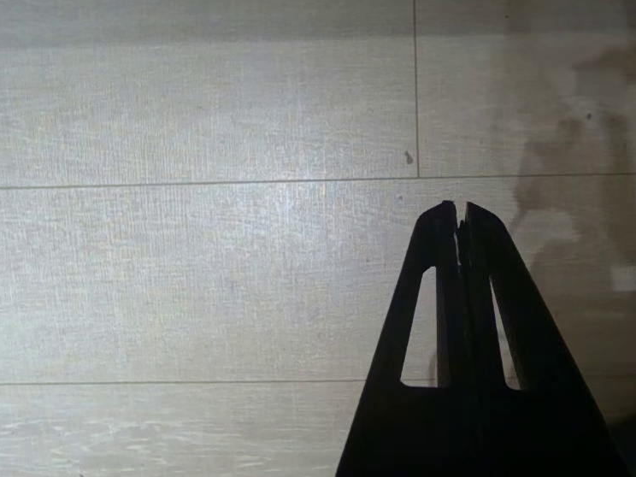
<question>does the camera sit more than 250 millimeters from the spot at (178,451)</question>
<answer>yep</answer>
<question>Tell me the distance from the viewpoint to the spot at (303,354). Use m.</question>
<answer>0.549 meters</answer>
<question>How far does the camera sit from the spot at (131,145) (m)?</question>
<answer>0.545 meters</answer>
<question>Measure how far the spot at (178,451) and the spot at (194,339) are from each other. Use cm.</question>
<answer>12.4 centimeters</answer>
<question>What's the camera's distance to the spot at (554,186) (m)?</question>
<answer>0.478 meters</answer>
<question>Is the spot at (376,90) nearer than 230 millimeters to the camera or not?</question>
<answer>nope</answer>
